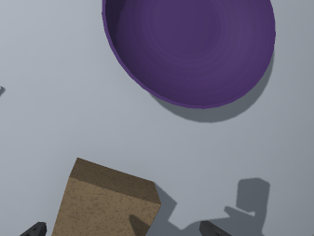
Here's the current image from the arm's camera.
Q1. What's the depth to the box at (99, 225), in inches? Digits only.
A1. 8.2

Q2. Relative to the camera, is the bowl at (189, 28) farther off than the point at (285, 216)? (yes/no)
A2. No

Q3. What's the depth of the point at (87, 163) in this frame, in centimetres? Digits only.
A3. 23.9

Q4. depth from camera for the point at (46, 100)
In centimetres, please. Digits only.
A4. 22.6

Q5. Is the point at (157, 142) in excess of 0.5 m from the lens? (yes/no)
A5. No

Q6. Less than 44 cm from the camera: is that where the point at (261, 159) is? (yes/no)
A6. Yes

